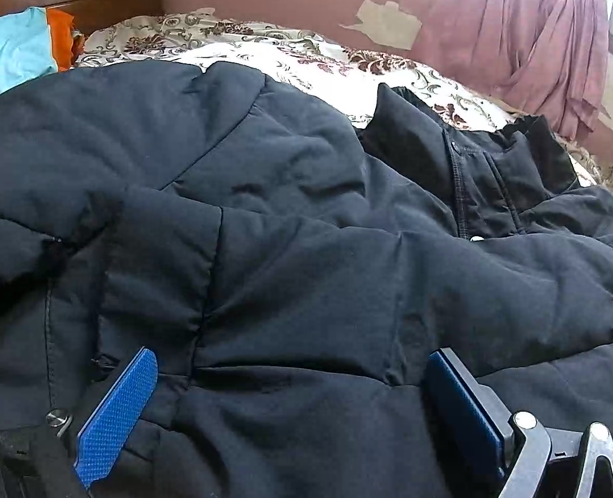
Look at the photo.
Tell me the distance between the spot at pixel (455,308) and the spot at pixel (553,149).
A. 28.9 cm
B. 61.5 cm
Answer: A
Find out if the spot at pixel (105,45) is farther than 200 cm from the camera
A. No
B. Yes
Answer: A
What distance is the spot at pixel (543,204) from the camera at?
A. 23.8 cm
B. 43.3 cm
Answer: A
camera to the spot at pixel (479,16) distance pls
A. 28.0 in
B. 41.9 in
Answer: A
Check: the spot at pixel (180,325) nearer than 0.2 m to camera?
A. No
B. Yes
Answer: B
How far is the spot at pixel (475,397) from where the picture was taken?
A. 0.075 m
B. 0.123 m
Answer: A
